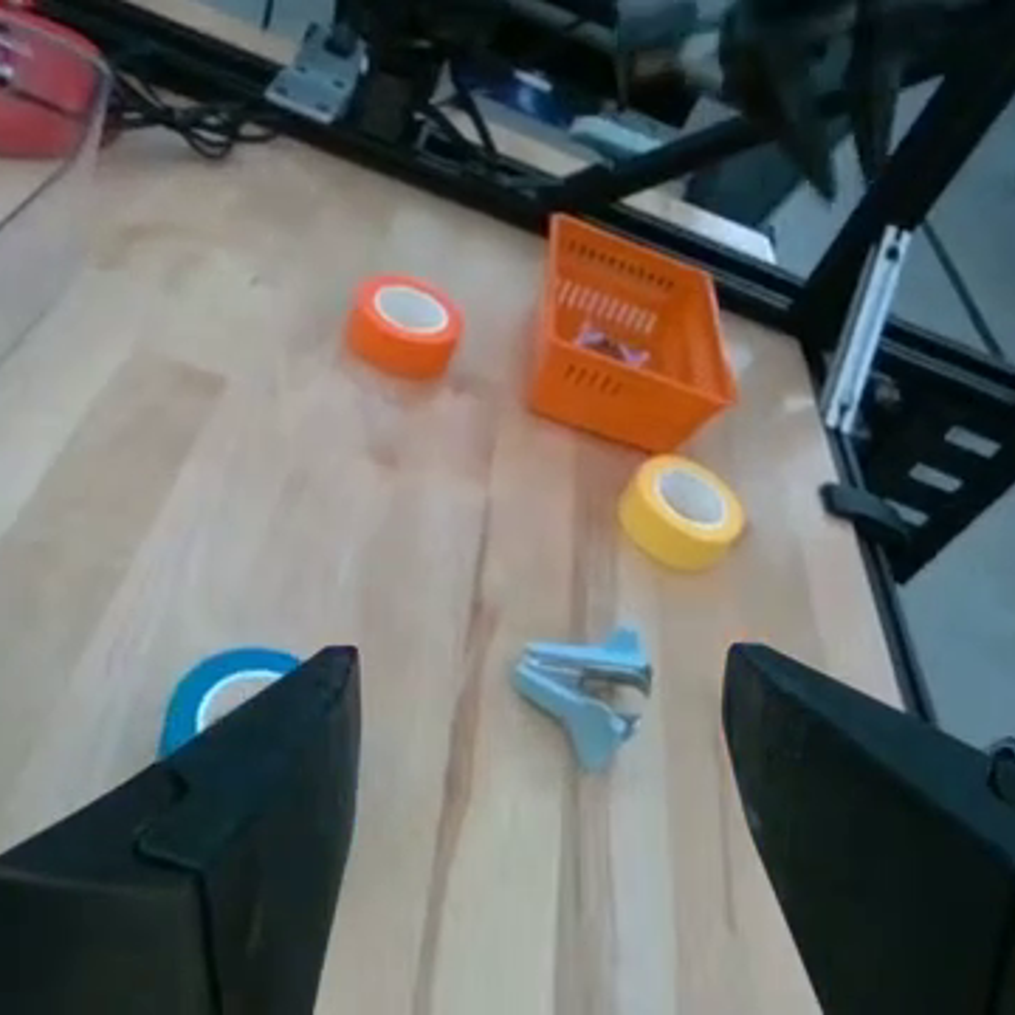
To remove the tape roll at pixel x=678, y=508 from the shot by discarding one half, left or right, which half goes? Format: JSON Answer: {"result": "right"}
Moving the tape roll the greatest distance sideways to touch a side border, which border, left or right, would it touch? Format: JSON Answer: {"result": "left"}
